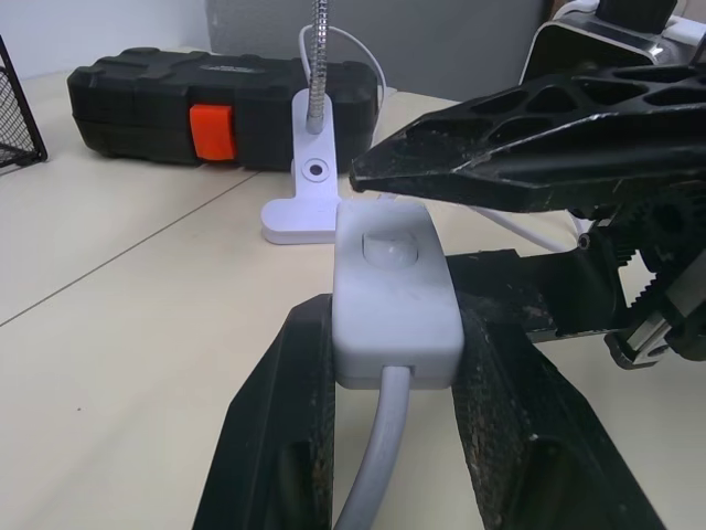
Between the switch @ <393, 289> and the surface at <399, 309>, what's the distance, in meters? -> 0.005
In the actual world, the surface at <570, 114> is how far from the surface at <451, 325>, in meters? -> 0.041
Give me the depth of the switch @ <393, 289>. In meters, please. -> 0.083
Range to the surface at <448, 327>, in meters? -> 0.077
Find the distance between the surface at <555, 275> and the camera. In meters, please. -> 0.124
